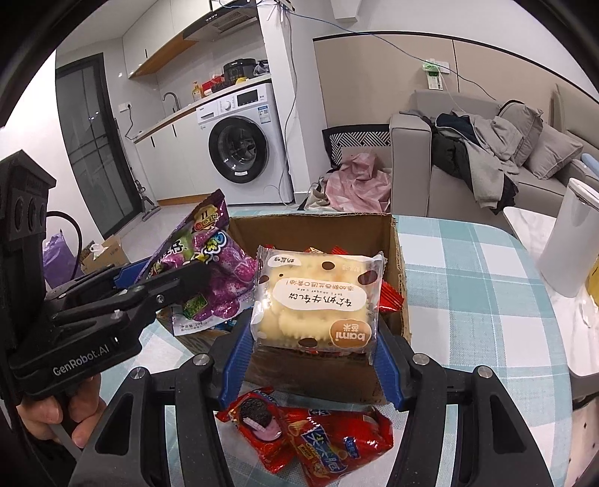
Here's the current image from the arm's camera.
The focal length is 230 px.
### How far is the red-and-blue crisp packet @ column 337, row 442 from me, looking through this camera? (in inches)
That's 5.1 inches.

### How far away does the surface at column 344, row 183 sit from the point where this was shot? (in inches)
72.4 inches.

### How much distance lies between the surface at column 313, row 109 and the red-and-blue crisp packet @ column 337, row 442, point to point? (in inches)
Just about 83.8 inches.

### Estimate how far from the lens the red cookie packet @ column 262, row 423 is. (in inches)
7.2 inches.

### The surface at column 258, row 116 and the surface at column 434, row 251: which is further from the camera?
That's the surface at column 258, row 116.

